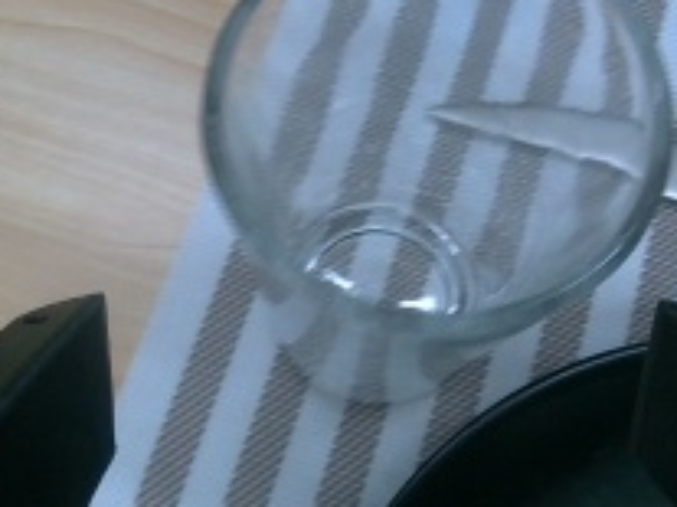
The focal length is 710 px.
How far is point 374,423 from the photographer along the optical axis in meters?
0.190

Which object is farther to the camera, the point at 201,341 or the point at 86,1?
the point at 86,1

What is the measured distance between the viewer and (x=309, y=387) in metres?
0.193

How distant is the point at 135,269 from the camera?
0.666 ft

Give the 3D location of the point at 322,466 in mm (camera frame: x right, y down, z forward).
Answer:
(-4, 57, 186)

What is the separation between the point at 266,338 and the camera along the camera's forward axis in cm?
19.7

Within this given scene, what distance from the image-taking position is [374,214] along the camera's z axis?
0.209m

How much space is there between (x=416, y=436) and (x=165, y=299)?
0.080 m

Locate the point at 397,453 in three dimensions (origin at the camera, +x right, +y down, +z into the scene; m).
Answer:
(0.016, 0.053, 0.188)

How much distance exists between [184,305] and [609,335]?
11.9 cm

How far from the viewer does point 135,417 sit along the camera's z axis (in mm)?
189

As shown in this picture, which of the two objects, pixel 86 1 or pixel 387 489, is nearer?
pixel 387 489

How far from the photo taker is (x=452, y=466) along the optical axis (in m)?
0.163

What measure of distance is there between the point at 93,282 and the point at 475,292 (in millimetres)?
109

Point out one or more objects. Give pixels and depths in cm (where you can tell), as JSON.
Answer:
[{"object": "clear drinking glass", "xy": [436, 145]}, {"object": "striped placemat", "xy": [266, 456], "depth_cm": 18.7}]

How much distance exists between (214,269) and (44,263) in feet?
0.165

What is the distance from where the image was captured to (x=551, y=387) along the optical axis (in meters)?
0.169

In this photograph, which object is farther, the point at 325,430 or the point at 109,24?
the point at 109,24
